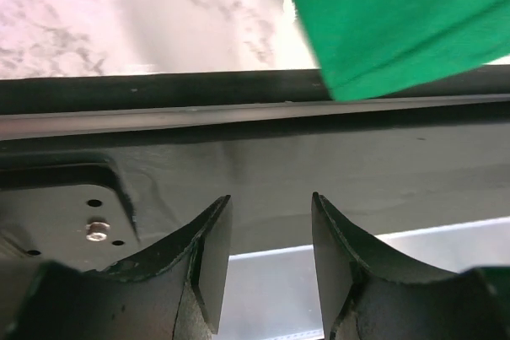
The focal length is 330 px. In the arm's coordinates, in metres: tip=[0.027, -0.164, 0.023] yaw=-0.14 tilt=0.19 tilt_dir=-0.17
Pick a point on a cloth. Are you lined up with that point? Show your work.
Cloth: pixel (392, 25)
Where the gripper would land: (261, 171)
Offset right in the picture ≈ 0.046 m
Offset up in the picture ≈ 0.071 m
Picture right, in the arm's axes = (cos(yaw), sin(yaw)) = (cos(-0.14), sin(-0.14)) = (0.990, -0.140)
Picture up, in the arm's axes = (-sin(yaw), cos(yaw)) = (0.140, 0.990)
Move = offset right * picture right + offset up * picture up = 0.046 * (0.990, -0.140) + 0.071 * (0.140, 0.990) = (0.055, 0.064) m
Goal = tip + move = (0.027, -0.164) + (0.055, 0.064) = (0.082, -0.100) m
Distance to move = sqrt(0.055^2 + 0.064^2) = 0.084 m
Lined up (within 0.02 m)? 0.084 >= 0.02, so no
